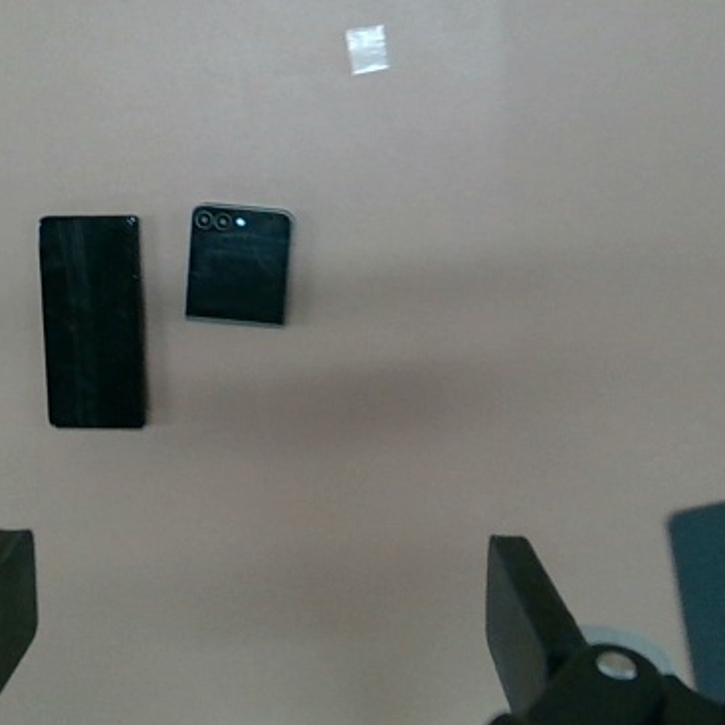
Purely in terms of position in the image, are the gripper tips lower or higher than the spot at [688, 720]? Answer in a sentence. The gripper tips are higher in the image.
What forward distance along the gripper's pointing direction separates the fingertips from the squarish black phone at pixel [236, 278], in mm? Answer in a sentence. Ignoring sideways offset, the squarish black phone at pixel [236, 278] is ahead of the fingertips along the gripper's pointing direction by 388 mm.
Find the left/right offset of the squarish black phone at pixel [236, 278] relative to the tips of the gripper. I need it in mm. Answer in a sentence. Measured sideways from the fingers, the position of the squarish black phone at pixel [236, 278] is 44 mm to the left.
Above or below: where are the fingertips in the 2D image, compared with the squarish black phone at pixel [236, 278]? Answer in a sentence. The fingertips appear below the squarish black phone at pixel [236, 278] in the 2D image.
